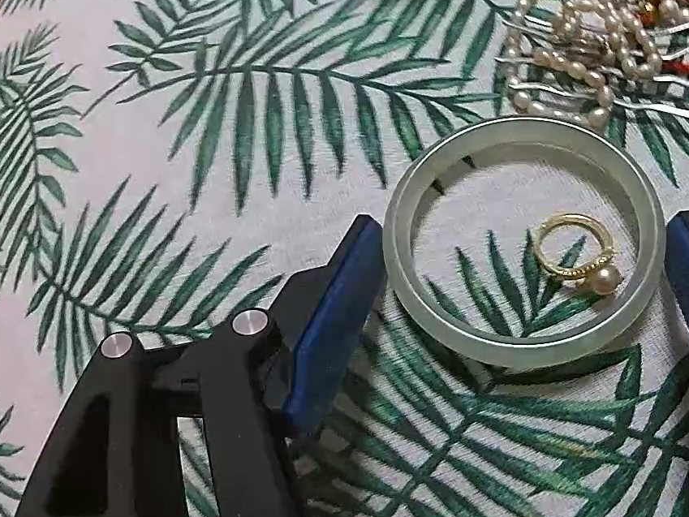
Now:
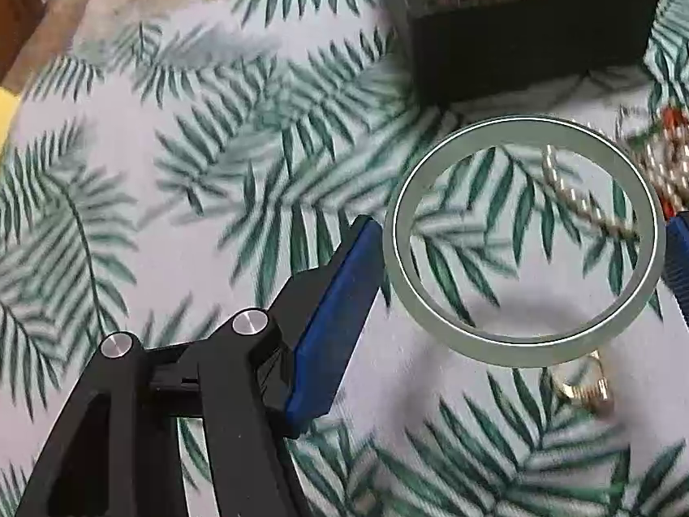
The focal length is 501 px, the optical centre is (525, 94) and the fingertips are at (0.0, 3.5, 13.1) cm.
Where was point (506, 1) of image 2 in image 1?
out of view
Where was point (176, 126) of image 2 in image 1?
[135, 10]
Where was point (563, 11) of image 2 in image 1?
out of view
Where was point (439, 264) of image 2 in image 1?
[403, 120]
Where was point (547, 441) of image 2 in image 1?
[532, 338]
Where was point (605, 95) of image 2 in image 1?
out of view
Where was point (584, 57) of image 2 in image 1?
out of view
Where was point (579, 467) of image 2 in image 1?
[575, 376]
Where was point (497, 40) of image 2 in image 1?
out of view
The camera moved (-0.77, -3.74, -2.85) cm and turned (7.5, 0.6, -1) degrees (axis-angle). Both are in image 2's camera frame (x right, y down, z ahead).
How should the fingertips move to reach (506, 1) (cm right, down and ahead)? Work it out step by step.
In image 1: out of view, so can't triangulate
Depth by eye ~ 21.4 cm
Right of the camera = (x - centre x) * depth / focal length = (506 - 525) * 21.4 / 501 = -0.8 cm
Down from the camera = (y - centre y) * depth / focal length = (1 - 94) * 21.4 / 501 = -4.0 cm
Offset = (right, down, depth) - fingertips = (-0.8, -4.0, 21.4) - (0.0, 3.5, 13.1) = (-0.8, -7.5, 8.3) cm
Between the fingers? no
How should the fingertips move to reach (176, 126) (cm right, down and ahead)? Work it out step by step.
In image 1: (135, 10)
Lens distortion: too large to triangulate
Depth by eye ~ 22.1 cm
Right of the camera ~ -18.8 cm
Down from the camera ~ 1.7 cm
Offset = (right, down, depth) - fingertips = (-18.8, 1.7, 22.1) - (0.0, 3.5, 13.1) = (-18.8, -1.8, 9.0) cm
Between the fingers? no
